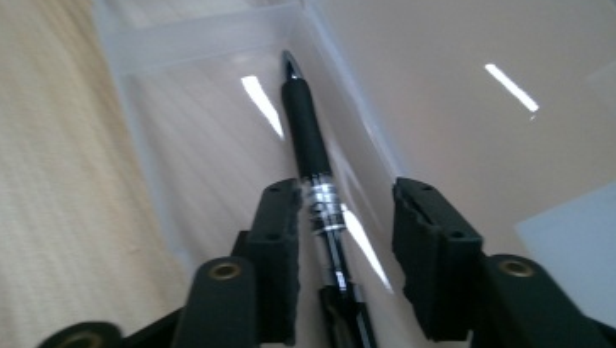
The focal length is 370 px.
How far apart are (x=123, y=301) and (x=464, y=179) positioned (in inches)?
5.08

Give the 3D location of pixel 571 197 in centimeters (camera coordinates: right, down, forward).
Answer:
(10.9, 1.0, 14.9)

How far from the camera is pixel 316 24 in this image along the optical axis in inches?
6.43

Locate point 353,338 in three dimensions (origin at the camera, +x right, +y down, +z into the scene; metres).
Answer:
(0.011, 0.041, 0.090)

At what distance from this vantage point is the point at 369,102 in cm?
15.3

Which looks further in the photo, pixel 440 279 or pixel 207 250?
pixel 207 250

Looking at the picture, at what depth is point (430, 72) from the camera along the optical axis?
6.53 inches

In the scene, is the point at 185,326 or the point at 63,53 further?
the point at 63,53

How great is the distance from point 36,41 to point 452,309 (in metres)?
0.161

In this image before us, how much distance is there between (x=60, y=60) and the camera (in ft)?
0.441

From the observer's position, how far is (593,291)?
125mm

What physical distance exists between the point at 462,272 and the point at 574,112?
147 mm

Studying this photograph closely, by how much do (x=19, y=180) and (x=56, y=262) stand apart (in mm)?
30

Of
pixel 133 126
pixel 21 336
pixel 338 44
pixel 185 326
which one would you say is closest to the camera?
pixel 185 326

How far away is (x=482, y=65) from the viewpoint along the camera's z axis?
174 millimetres

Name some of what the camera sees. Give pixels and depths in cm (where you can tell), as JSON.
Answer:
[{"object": "clear plastic box", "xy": [202, 36]}, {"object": "black pen", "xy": [306, 131], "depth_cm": 11.8}]

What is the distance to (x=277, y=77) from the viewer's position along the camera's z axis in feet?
0.489

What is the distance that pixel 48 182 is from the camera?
11.7cm
